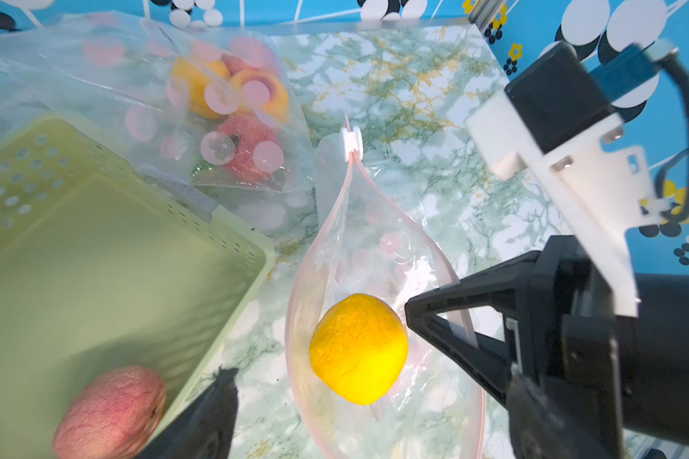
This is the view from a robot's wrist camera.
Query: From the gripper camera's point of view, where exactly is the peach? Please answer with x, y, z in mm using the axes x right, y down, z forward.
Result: (-5, 76, 186)
